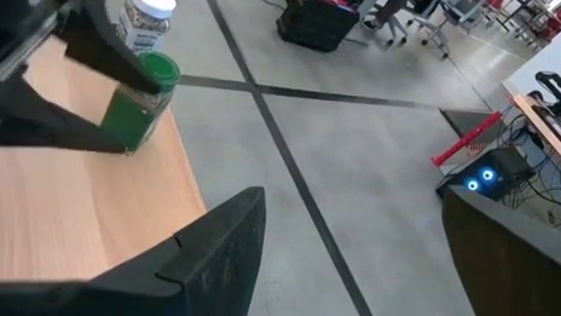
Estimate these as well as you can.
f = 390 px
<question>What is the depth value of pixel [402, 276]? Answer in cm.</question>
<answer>approximately 193cm</answer>
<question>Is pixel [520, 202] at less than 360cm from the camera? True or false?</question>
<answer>true</answer>
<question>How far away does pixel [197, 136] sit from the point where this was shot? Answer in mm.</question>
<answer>approximately 1783mm</answer>
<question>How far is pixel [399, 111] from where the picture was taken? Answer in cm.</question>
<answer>approximately 299cm</answer>
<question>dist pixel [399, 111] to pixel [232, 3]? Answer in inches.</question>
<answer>approximately 58in</answer>
